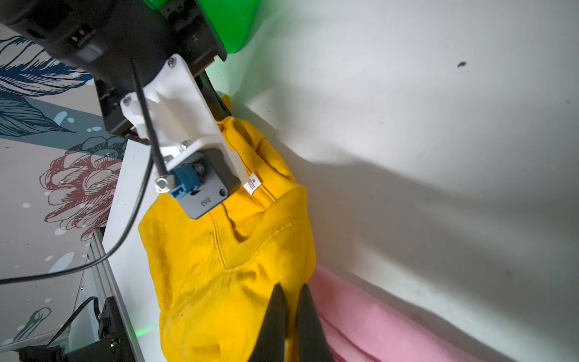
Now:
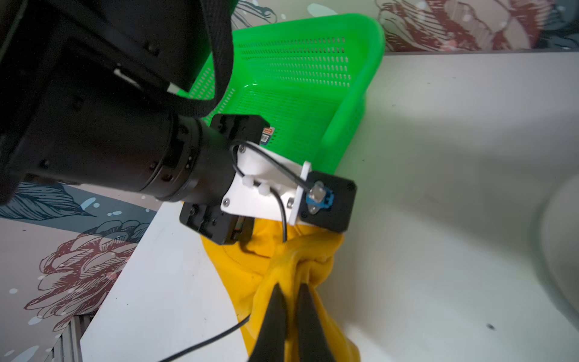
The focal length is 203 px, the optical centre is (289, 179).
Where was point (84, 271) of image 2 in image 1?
[86, 187]
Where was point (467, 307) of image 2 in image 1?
[437, 53]
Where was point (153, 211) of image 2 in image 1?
hidden
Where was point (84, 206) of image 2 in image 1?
[58, 121]
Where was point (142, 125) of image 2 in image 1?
moved
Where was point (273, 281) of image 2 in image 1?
moved
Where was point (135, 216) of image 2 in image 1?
hidden
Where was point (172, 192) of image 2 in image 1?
moved
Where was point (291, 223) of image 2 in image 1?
moved
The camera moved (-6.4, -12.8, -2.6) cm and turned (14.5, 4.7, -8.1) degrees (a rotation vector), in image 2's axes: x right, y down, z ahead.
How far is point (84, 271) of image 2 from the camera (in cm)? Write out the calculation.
Same point in image 1: (86, 187)
Lens distortion: small, but non-square pixels can throw off triangulation
Depth by eye ≈ 44.8 cm
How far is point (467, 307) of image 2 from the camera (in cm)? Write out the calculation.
Same point in image 1: (437, 53)
Lens distortion: small, but non-square pixels can throw off triangulation
Depth by eye ≈ 17.2 cm
